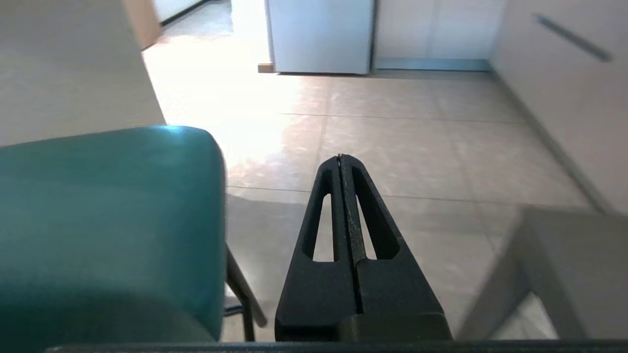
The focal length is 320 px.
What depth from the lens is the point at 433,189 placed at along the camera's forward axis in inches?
47.68

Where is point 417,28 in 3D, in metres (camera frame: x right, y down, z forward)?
(0.606, -0.900, 1.888)

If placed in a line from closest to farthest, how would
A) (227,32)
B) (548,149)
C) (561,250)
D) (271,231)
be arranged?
(561,250) → (271,231) → (548,149) → (227,32)

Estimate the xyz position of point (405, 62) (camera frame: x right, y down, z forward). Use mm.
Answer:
(575, -748, 2031)

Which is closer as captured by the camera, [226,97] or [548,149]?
[548,149]

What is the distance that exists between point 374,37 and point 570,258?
1904 mm

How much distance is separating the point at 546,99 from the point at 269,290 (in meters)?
1.364

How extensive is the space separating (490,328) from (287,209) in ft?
2.571

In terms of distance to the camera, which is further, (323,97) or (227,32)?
(227,32)

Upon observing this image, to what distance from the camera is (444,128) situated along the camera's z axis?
1538mm

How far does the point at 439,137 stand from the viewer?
1479 millimetres

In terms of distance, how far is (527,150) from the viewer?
54.55 inches

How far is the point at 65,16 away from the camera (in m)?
0.680

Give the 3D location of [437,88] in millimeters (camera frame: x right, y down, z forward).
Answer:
(718, -538, 1878)

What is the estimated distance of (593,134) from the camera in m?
1.071

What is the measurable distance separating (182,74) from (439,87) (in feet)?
5.426

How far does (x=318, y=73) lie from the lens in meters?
2.077

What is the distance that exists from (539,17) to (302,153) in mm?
1229

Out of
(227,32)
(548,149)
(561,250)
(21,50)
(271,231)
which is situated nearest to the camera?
(561,250)

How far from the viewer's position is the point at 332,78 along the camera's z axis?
2016mm

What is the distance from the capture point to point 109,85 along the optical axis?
32.21 inches

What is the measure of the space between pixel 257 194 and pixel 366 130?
645 millimetres
